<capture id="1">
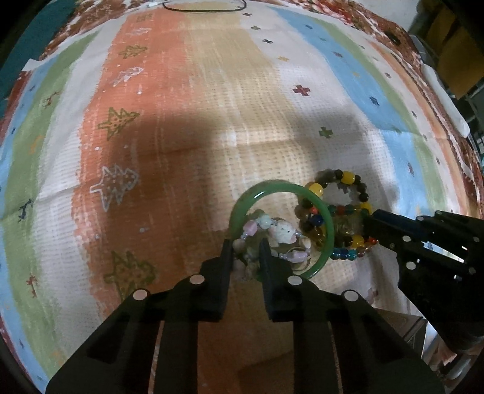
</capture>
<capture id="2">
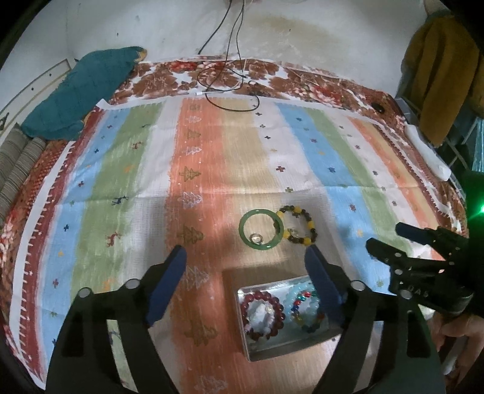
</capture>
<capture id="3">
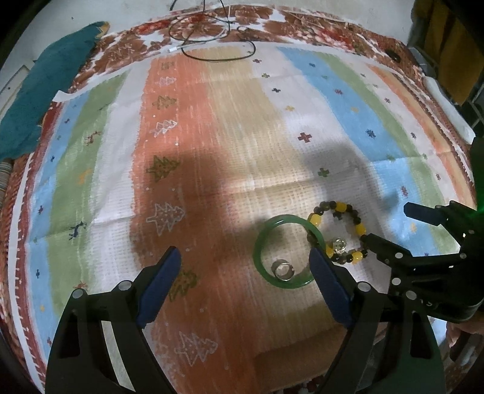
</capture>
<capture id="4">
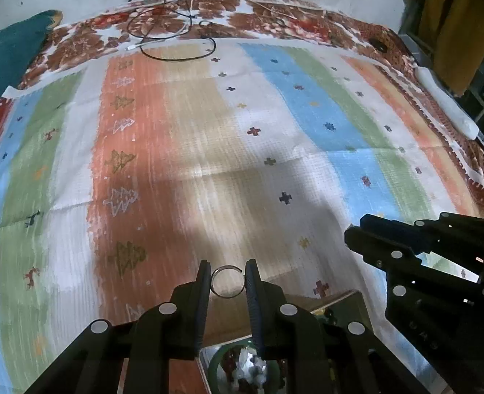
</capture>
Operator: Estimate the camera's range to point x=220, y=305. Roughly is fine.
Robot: About 0.20 m
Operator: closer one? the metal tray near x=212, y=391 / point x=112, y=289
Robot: The metal tray near x=212, y=391
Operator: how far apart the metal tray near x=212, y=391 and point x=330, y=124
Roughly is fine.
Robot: About 0.40 m
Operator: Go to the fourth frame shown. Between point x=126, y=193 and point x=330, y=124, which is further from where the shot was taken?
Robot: Point x=330, y=124
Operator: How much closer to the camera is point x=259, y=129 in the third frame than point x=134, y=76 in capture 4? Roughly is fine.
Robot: 0.12 m
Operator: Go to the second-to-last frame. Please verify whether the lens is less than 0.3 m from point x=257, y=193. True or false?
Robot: True
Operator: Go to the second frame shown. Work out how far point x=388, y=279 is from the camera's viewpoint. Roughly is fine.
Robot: About 0.27 m
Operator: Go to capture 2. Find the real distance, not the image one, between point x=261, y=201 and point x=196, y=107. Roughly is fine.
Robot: About 0.36 m
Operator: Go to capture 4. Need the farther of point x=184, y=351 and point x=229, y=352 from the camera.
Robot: Point x=229, y=352
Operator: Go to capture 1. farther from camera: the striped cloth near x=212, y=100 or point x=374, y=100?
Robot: Point x=374, y=100
